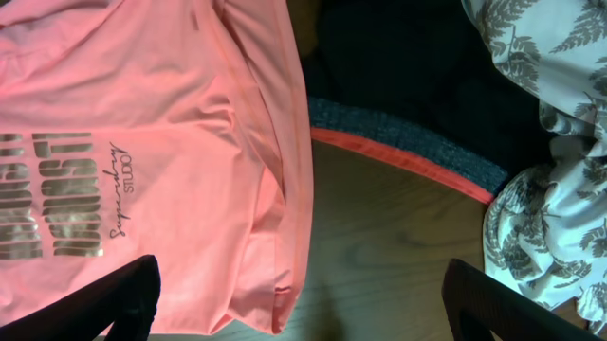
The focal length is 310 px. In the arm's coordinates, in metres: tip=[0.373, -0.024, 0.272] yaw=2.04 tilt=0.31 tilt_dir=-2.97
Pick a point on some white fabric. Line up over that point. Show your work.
White fabric: pixel (549, 85)
Going straight down, the gripper lands at: (280, 171)
Error right in the image ~ 0.231 m
Error up in the image ~ 0.085 m
Image right, in the arm's axes = (cos(yaw), sin(yaw)) = (cos(2.04), sin(2.04)) = (-0.452, 0.892)
Image up, in the arm's axes = (-sin(yaw), cos(yaw)) = (-0.892, -0.452)
Move = error right * image right + error up * image up = 0.231 * (-0.452, 0.892) + 0.085 * (-0.892, -0.452) = (-0.180, 0.168) m
Goal = tip + move = (0.373, -0.024) + (-0.180, 0.168) = (0.193, 0.144) m
Distance to move = sqrt((-0.180)**2 + 0.168**2) = 0.246 m
Already lined up (within 0.02 m)? 0.246 >= 0.02, so no
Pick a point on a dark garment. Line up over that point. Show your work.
Dark garment: pixel (408, 57)
Going straight down, the gripper lands at: (280, 171)
Error right in the image ~ 0.141 m
Error up in the image ~ 0.126 m
Image right, in the arm's axes = (cos(yaw), sin(yaw)) = (cos(2.04), sin(2.04)) = (-0.452, 0.892)
Image up, in the arm's axes = (-sin(yaw), cos(yaw)) = (-0.892, -0.452)
Move = error right * image right + error up * image up = 0.141 * (-0.452, 0.892) + 0.126 * (-0.892, -0.452) = (-0.176, 0.069) m
Goal = tip + move = (0.373, -0.024) + (-0.176, 0.069) = (0.197, 0.045) m
Distance to move = sqrt((-0.176)**2 + 0.069**2) = 0.189 m
Already lined up (within 0.02 m)? 0.189 >= 0.02, so no
